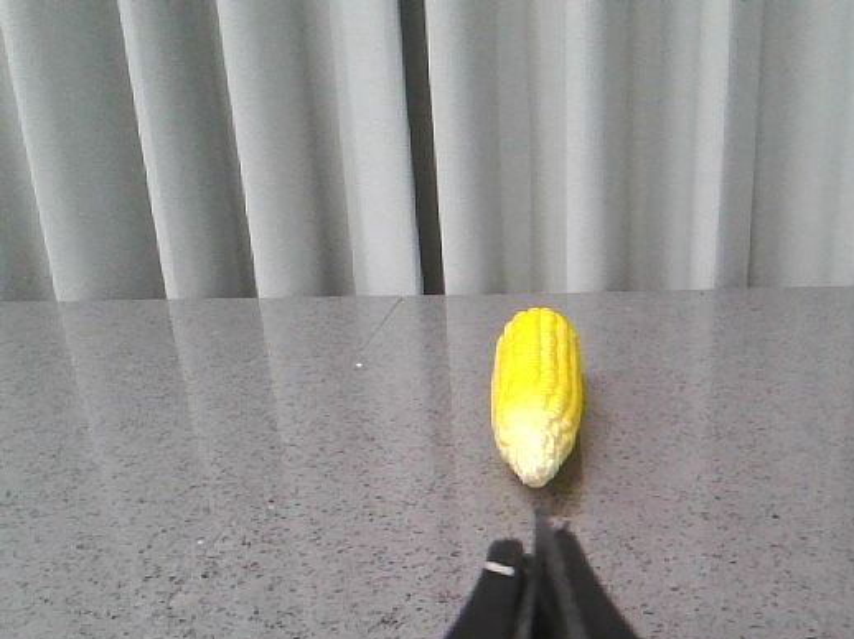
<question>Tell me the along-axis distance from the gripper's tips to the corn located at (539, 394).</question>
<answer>25.7 centimeters.</answer>
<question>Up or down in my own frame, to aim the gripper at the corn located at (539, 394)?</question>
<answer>Down.</answer>
